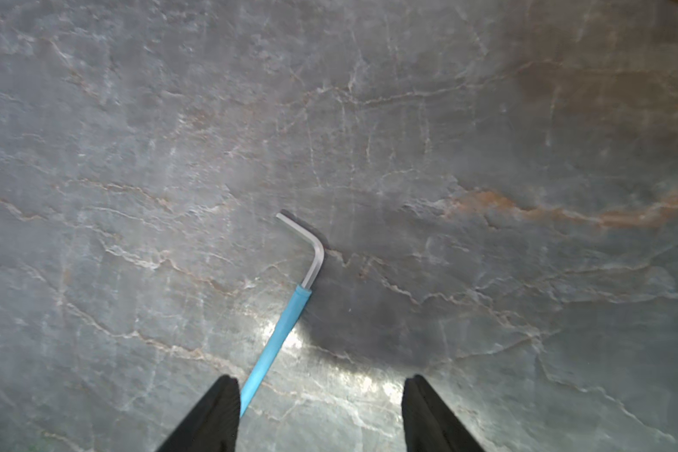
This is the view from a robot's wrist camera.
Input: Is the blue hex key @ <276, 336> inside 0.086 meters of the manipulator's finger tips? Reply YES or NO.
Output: YES.
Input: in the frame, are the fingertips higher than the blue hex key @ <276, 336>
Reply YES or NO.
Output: NO.
